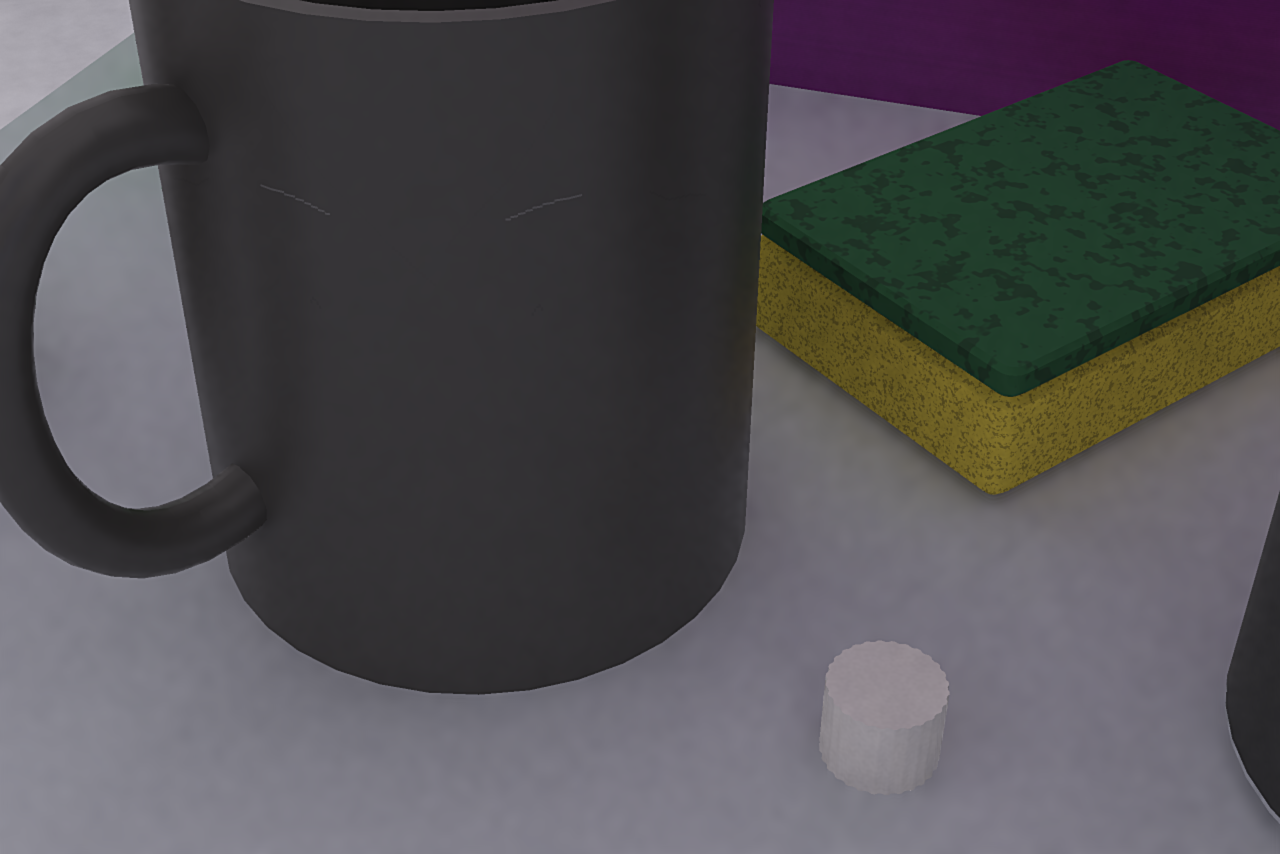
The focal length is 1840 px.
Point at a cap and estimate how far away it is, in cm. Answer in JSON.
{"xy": [883, 717], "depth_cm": 25.4}
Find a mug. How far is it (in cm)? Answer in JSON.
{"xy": [430, 320], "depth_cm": 23.4}
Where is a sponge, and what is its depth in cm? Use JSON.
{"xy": [1036, 270], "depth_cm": 31.8}
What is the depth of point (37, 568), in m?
0.297
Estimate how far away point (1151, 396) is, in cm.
32.5
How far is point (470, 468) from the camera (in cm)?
24.9
